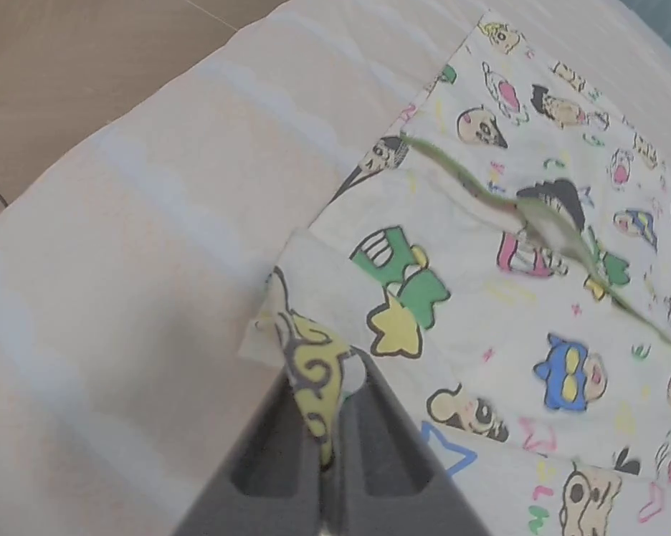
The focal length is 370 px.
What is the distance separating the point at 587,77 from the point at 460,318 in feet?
1.29

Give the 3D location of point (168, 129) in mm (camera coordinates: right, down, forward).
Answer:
(-79, -62, 156)

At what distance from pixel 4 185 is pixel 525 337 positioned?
0.71m

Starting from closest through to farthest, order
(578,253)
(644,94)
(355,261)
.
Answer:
(355,261) < (578,253) < (644,94)

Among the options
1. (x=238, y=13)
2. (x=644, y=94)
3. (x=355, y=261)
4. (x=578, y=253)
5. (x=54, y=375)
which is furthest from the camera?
(x=238, y=13)

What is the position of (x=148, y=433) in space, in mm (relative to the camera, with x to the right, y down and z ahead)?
(-57, 54, 110)

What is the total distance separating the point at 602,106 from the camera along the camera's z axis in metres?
0.32

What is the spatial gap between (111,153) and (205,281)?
0.07 m

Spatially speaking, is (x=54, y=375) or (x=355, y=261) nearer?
(x=54, y=375)

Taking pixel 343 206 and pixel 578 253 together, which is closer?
pixel 343 206

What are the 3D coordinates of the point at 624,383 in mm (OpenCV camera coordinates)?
(164, 77, 188)

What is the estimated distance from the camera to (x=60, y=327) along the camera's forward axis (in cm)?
11.2

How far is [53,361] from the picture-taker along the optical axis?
0.353 ft

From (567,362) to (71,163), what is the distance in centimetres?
25.6

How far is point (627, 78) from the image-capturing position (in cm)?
41.7

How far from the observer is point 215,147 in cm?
15.8

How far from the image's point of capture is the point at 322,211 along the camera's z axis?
15.7 cm

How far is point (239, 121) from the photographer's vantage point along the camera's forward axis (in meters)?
0.17

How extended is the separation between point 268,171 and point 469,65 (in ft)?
0.66

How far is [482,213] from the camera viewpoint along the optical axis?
0.20 metres

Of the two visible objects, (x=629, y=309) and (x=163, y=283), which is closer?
(x=163, y=283)

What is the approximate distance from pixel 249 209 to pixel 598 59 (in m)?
0.54

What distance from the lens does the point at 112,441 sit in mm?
106
